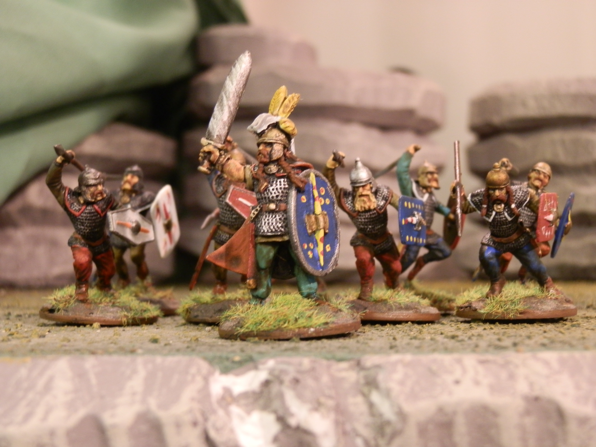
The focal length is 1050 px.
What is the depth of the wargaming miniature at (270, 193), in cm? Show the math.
Edge pixels: (245, 52), (306, 336)
Actual span: about 5.2 cm
Span in pixels = sqrt((306 - 245)^2 + (336 - 52)^2) = 290 px
Distance = focal length * actual span / span in pixels = 1050 * 5.2 / 290 = 18.8 cm
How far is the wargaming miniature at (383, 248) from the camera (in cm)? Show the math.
Edge pixels: (339, 152), (399, 321)
Actual span: about 3.7 cm
Span in pixels = sqrt((399 - 339)^2 + (321 - 152)^2) = 179 px
Distance = focal length * actual span / span in pixels = 1050 * 3.7 / 179 = 21.7 cm
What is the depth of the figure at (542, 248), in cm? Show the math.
Edge pixels: (551, 169), (518, 277)
Actual span: about 2.7 cm
Span in pixels = sqrt((551 - 518)^2 + (277 - 169)^2) = 113 px
Distance = focal length * actual span / span in pixels = 1050 * 2.7 / 113 = 25.1 cm
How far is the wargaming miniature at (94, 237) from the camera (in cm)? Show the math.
Edge pixels: (72, 150), (63, 321)
Actual span: about 3.6 cm
Span in pixels = sqrt((72 - 63)^2 + (321 - 150)^2) = 171 px
Distance = focal length * actual span / span in pixels = 1050 * 3.6 / 171 = 22.1 cm
